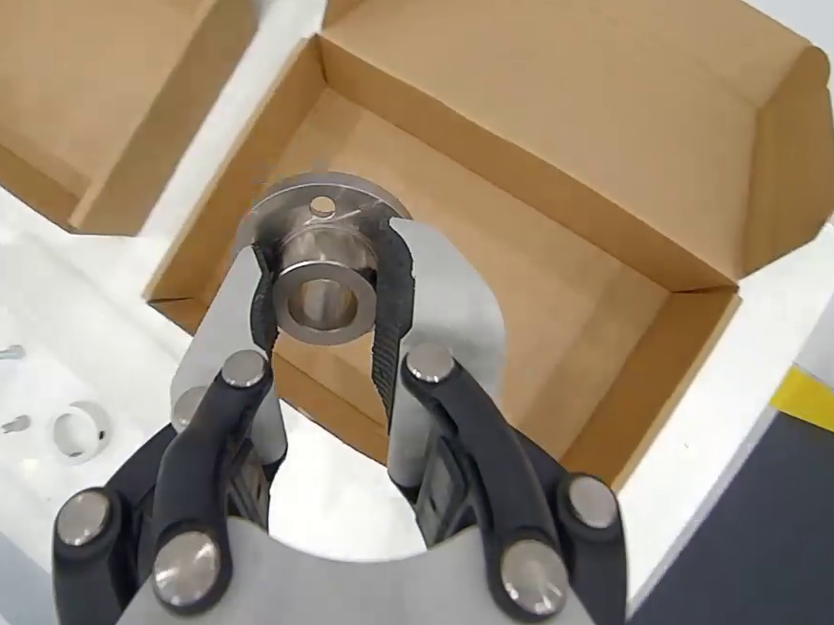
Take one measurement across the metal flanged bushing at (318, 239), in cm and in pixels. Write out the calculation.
Real size: about 5.0 cm
Opposite edges: (287, 333), (340, 174)
Apparent size = sqrt((340 - 287)^2 + (333 - 174)^2) = 168 px
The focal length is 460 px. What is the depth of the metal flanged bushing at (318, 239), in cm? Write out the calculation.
Distance from the camera = focal length * real size / apparent size = 460 * 5.0 / 168 = 13.7 cm
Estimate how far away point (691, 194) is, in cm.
29.1
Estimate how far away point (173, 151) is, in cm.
35.7
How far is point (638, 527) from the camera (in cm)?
32.8
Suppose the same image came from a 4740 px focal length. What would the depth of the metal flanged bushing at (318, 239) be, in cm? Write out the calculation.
Distance from the camera = focal length * real size / apparent size = 4740 * 5.0 / 168 = 141.1 cm
